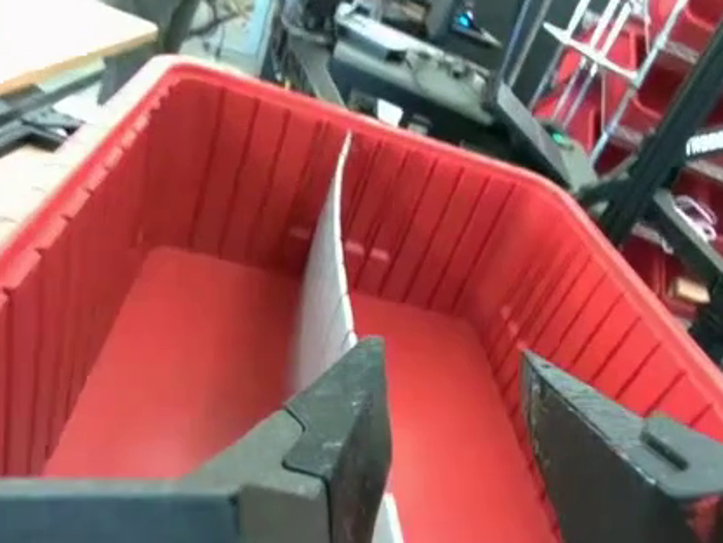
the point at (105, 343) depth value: 45.7 cm
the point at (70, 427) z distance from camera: 38.8 cm
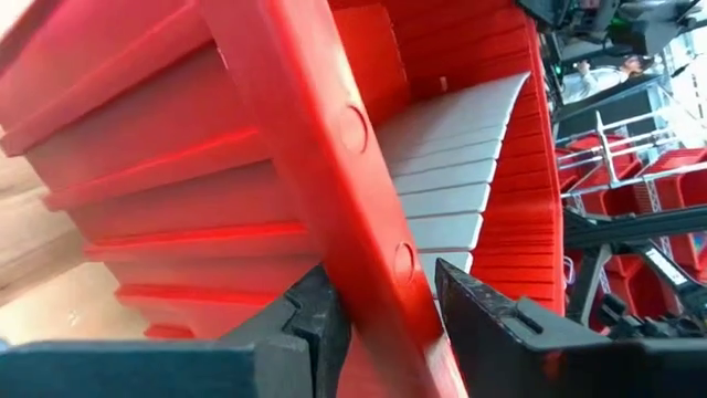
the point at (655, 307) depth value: 216.6 cm
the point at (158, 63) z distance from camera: 9.0 cm
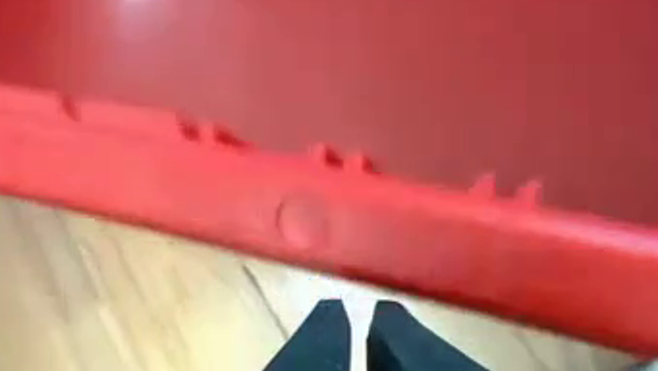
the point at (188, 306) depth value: 27.9 cm
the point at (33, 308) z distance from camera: 29.3 cm
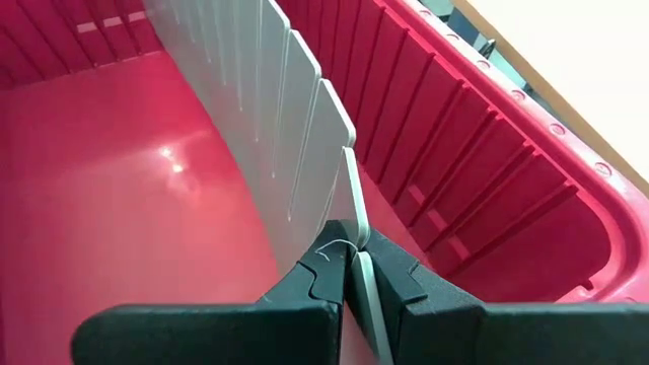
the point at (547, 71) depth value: 48.1 cm
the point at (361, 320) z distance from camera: 8.1 cm
